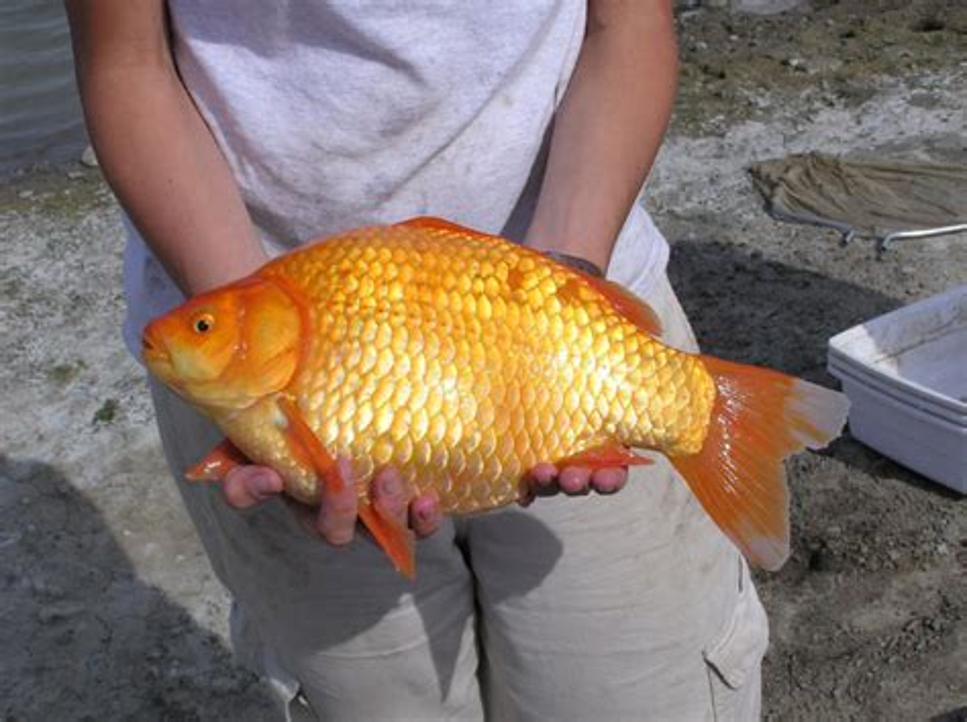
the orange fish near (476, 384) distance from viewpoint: 113.0 cm
